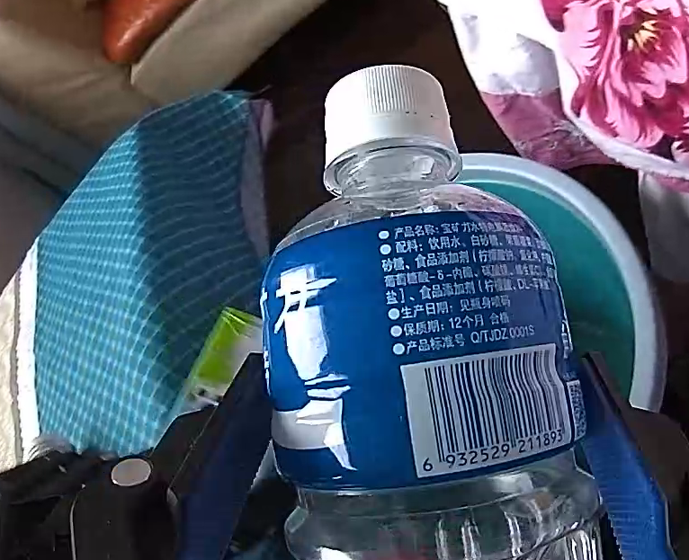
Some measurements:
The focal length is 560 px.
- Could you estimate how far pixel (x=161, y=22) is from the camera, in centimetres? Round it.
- 99cm
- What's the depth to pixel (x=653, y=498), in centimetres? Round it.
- 7cm
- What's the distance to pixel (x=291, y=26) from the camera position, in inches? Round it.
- 42in
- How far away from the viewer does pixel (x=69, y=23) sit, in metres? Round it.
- 1.06m
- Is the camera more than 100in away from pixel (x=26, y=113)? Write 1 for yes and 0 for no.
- 0
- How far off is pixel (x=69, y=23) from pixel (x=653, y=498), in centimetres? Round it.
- 135cm
